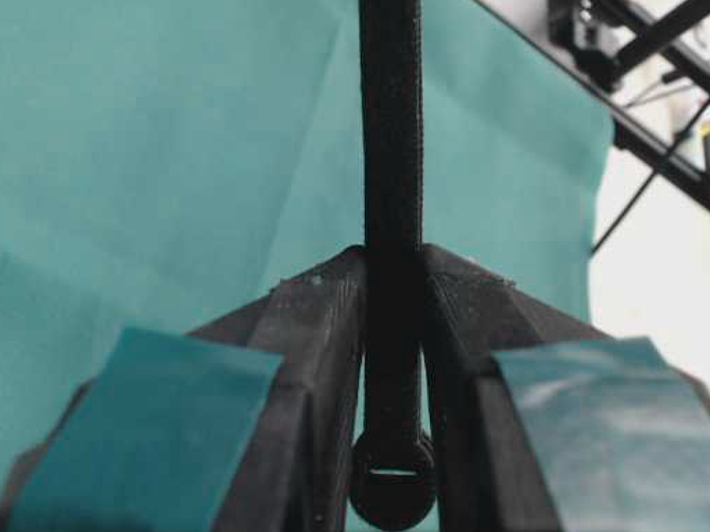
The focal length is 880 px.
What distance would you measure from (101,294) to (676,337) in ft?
7.10

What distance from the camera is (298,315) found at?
105 mm

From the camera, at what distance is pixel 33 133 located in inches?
16.28

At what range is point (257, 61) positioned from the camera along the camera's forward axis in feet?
1.75

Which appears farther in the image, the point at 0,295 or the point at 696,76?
the point at 696,76

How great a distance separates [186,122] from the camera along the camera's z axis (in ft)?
1.56

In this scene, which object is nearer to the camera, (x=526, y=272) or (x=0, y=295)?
(x=0, y=295)

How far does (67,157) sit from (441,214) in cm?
24.6

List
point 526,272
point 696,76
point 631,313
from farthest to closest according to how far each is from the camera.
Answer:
point 631,313, point 696,76, point 526,272

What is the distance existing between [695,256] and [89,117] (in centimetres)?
243.8

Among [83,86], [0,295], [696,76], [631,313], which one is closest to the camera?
[0,295]

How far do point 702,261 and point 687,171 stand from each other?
6.072 feet

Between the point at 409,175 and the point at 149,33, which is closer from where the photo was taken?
the point at 409,175

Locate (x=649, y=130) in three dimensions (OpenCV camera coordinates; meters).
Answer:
(0.288, -0.132, 0.854)

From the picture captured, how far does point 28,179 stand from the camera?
401mm

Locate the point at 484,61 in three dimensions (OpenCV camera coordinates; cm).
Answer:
(10.3, -16.2, 69.2)

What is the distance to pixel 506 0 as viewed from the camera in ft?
2.70

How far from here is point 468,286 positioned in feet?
0.38

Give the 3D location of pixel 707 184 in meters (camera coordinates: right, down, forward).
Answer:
(0.373, -0.086, 0.923)

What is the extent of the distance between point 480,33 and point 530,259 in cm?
20.8

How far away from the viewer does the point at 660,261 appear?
2.46 m

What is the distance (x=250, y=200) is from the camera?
0.48 metres

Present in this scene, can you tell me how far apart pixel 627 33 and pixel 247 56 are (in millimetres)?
617
